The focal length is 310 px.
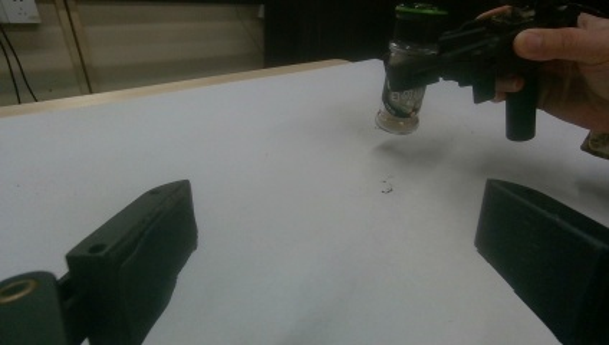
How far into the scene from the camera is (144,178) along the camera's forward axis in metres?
0.25

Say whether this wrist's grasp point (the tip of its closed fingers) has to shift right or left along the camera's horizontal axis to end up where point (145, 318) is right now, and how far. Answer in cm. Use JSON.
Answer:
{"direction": "left", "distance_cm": 4.3}

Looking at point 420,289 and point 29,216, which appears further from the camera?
point 29,216

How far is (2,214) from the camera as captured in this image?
0.20 m

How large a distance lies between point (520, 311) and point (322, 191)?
5.79 inches

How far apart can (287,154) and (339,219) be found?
9.9 centimetres

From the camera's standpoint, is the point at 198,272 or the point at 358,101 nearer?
the point at 198,272

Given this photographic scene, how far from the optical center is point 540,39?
0.21 meters

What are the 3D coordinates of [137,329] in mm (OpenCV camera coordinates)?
(-34, 32, 63)

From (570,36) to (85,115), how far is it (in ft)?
1.41

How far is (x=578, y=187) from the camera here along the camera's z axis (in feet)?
0.98

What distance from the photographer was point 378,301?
171 mm

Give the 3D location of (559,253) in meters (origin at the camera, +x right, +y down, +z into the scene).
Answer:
(0.056, 0.018, 0.067)

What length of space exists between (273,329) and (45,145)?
26.5cm

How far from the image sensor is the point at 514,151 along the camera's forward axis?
355 mm

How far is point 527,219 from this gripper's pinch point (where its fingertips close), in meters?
0.06

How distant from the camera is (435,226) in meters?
0.23

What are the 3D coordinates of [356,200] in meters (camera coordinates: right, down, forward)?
(0.041, 0.022, 0.247)

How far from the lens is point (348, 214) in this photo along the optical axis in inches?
9.10

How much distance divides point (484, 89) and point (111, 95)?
44.6 cm

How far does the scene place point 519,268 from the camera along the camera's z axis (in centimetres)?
7.8

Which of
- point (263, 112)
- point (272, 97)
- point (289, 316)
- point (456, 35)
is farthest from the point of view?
point (272, 97)

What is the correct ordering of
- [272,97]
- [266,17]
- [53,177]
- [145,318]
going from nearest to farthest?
[145,318] < [53,177] < [272,97] < [266,17]

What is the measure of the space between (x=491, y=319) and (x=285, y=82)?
41.5 centimetres

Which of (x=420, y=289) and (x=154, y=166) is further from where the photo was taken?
(x=154, y=166)

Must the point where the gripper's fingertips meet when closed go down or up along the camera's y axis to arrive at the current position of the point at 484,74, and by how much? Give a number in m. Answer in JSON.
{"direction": "up", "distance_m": 0.082}

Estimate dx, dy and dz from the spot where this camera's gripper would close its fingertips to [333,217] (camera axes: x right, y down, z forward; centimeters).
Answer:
(1.2, 2.5, 11.3)
